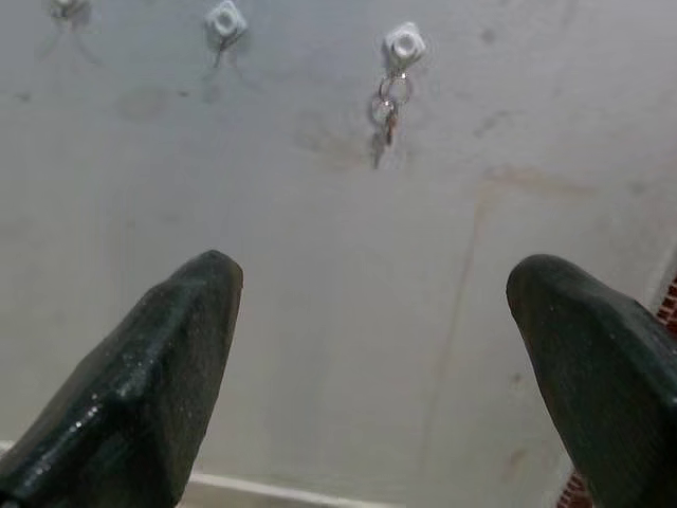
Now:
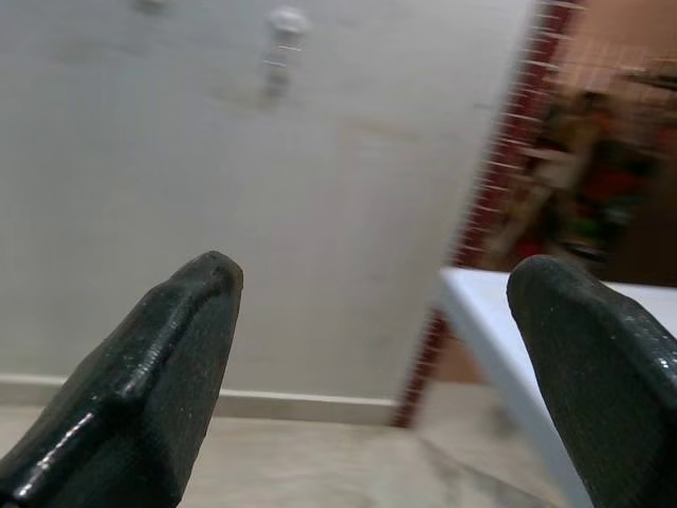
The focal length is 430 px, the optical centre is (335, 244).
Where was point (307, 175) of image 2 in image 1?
[427, 244]
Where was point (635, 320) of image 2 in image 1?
on the gripper
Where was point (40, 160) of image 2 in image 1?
[100, 225]
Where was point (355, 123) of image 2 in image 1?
[502, 173]
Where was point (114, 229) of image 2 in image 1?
hidden
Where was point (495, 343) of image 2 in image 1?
out of view
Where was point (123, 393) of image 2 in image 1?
on the gripper
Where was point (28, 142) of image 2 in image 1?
[87, 204]
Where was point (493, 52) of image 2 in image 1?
out of view
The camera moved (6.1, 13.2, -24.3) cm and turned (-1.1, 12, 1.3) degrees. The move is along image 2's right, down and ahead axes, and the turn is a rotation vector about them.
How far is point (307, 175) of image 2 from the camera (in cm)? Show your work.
In image 1: (427, 244)
Lens distortion: small
With the camera's turn undone = (427, 244) rotated by (1.1, -12, -1.3) degrees = (335, 235)
Shift in y = 235 − 175 = 60 px
Pixels from centre = 235 − 244 = -9 px
Depth = (focal length × move down − pixels from centre × move ahead) / shift = (430 × 13.2 − (-9) × (-24.3)) / 60 = (5676 − 218.7) / 60 = 5457.3 / 60 = 91.0 cm
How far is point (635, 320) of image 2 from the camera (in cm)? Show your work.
In image 1: it moves with the camera, so can't triangulate
Estimated depth ≈ 6.9 cm
